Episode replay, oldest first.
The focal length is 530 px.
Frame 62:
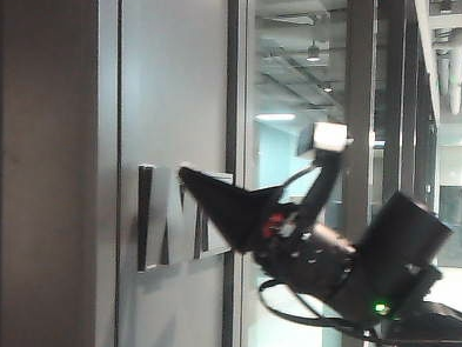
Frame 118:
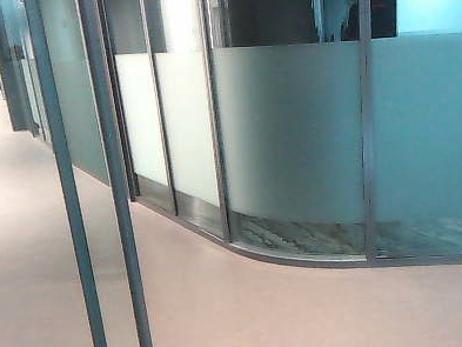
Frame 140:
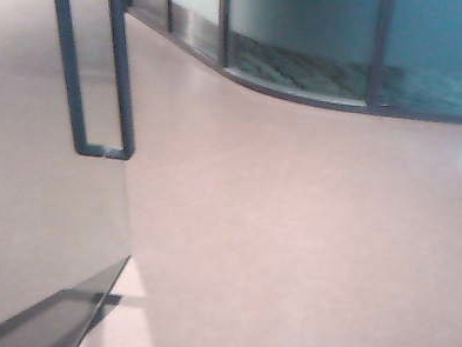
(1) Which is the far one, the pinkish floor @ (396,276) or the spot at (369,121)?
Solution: spot at (369,121)
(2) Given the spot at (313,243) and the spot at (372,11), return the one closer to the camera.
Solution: spot at (313,243)
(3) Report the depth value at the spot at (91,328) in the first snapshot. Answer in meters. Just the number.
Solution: 0.369
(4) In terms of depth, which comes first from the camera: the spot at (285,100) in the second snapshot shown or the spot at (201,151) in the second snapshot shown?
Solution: spot at (285,100) in the second snapshot shown
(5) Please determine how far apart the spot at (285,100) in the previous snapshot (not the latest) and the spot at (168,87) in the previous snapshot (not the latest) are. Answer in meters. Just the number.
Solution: 0.970
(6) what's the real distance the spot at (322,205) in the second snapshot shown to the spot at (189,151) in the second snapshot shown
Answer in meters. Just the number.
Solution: 1.001
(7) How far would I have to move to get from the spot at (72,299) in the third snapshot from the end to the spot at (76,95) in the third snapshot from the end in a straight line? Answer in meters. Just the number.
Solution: 0.136
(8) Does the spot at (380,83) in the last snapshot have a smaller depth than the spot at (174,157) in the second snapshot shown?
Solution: yes
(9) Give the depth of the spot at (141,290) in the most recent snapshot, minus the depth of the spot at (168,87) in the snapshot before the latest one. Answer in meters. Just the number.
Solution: -1.988
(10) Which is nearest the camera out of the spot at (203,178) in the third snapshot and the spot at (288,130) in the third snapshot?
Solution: spot at (203,178) in the third snapshot
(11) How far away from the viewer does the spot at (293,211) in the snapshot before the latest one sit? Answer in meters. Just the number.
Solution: 2.867
